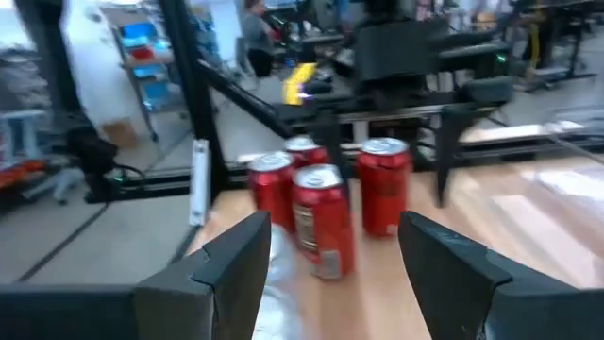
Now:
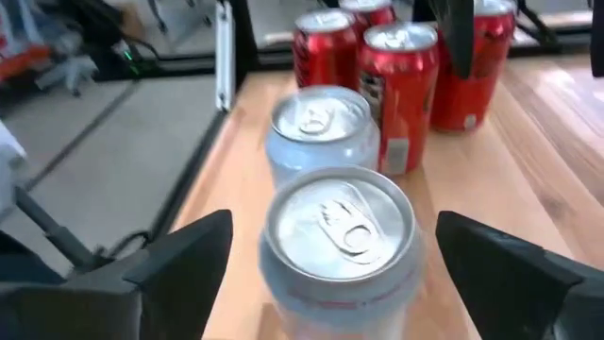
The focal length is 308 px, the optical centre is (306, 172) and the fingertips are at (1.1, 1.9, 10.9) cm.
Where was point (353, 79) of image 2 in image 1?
[295, 203]
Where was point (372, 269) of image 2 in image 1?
out of view
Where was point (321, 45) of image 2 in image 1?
[267, 180]
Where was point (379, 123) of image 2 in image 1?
[313, 240]
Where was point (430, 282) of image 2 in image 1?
out of view
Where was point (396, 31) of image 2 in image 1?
[317, 173]
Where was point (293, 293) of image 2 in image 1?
out of view
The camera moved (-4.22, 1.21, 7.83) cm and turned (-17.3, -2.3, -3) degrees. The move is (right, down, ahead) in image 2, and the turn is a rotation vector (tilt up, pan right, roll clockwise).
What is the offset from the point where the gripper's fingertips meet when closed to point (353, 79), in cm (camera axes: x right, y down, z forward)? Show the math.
Same point in image 1: (295, 203)
Lens distortion: small
With the camera's turn undone = (295, 203) rotated by (17.3, 2.3, 3) degrees = (308, 109)
Parallax in x = 308 - 353 = -45 px
Pixels from centre = 308 - 306 = 2 px
Depth = (focal length · move right - pixels from centre · move ahead) / parallax = (308 · (-4.22) - 2 · 7.83) / (-45) = (-1299.76 - 15.66) / (-45) = -1315.42 / (-45) = 29.2 cm
Right of the camera = (x - centre x) · depth / focal length = (353 - 306) · 29.2 / 308 = 4.5 cm
Down from the camera = (y - centre y) · depth / focal length = (79 - 172) · 29.2 / 308 = -8.8 cm
Offset = (right, down, depth) - fingertips = (4.5, -8.8, 29.2) - (1.1, 1.9, 10.9) = (3.4, -10.7, 18.3) cm
Would the fingertips close on that exact spot? no
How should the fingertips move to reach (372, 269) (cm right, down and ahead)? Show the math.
Same point in image 1: out of view, so can't triangulate
Depth by eye ≈ 10.0 cm
Right of the camera = (x - centre x) · depth / focal length = (372 - 306) · 10.0 / 308 = 2.1 cm
Down from the camera = (y - centre y) · depth / focal length = (269 - 172) · 10.0 / 308 = 3.1 cm
Offset = (right, down, depth) - fingertips = (2.1, 3.1, 10.0) - (1.1, 1.9, 10.9) = (1.0, 1.2, -0.9) cm
Would the fingertips close on that exact spot? yes
